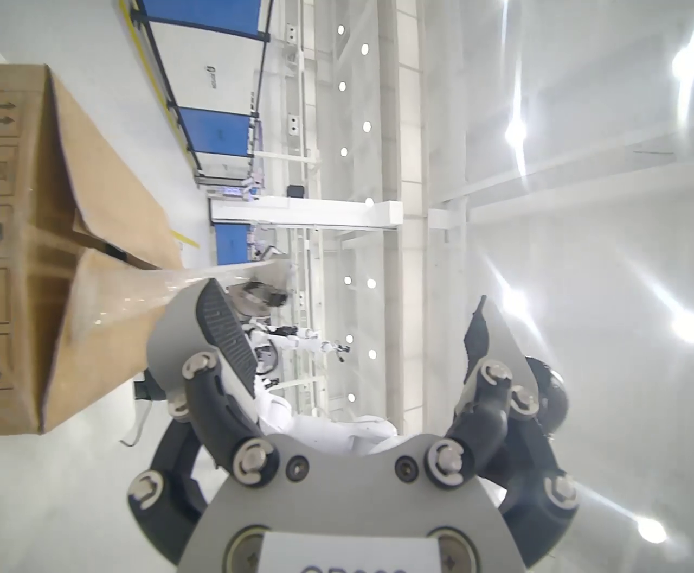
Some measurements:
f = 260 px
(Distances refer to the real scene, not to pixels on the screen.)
> Length of the straight line joining point (440, 78) and point (451, 63)?
about 1.4 feet
> Depth to point (451, 63), please.
about 18.6 feet
> depth from camera for point (520, 24)
about 13.3 feet
> Tell me how far into the scene point (394, 195) sits, measured from the camera.
about 24.0 feet
